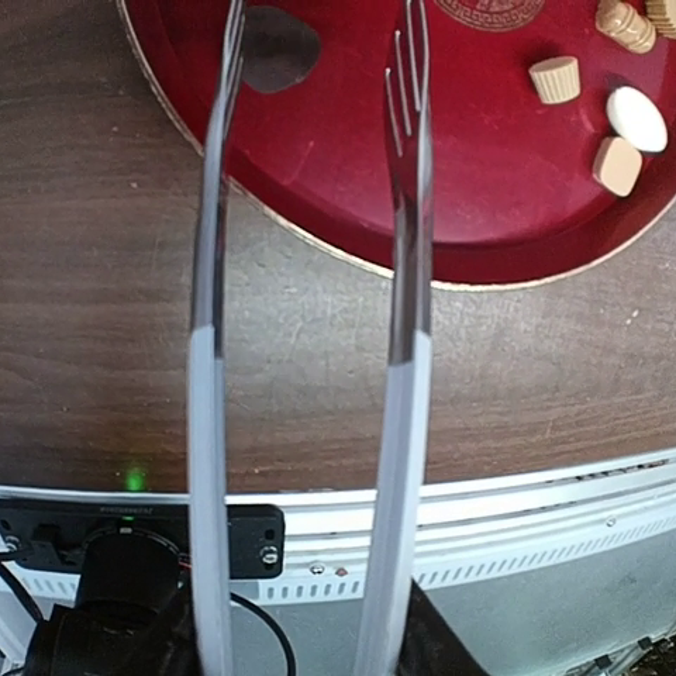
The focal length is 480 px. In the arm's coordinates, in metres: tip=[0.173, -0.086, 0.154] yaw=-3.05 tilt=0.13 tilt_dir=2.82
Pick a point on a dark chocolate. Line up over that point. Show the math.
Dark chocolate: at (279, 49)
Going straight down, the gripper lands at: (263, 320)
Offset right in the image ≈ 0.006 m
Offset up in the image ≈ 0.120 m
Image right, in the arm's axes = (cos(yaw), sin(yaw)) = (cos(-3.05), sin(-3.05)) = (-0.996, -0.091)
Image up, in the arm's axes = (-sin(yaw), cos(yaw)) = (0.091, -0.996)
Move = offset right * image right + offset up * image up = 0.006 * (-0.996, -0.091) + 0.120 * (0.091, -0.996) = (0.005, -0.120) m
New position = tip + move = (0.173, -0.086) + (0.005, -0.120) = (0.178, -0.206) m
Distance to move = sqrt(0.005^2 + (-0.120)^2) = 0.120 m
Lined up before moving (within 0.02 m)? 0.120 >= 0.02, so no
